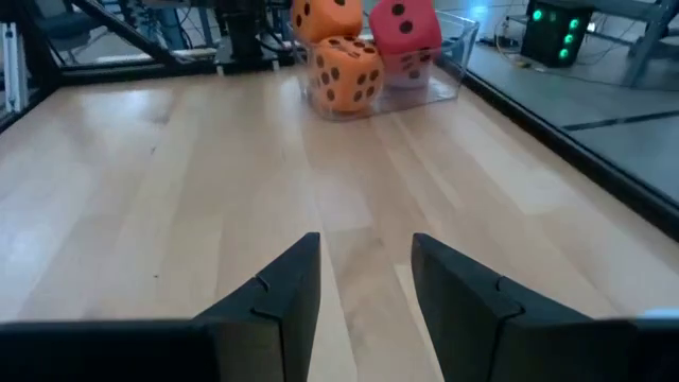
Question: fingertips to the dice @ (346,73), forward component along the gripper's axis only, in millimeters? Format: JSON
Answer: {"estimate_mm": 377}

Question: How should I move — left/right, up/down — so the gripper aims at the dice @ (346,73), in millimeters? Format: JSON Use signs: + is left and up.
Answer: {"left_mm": 0, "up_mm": 40}

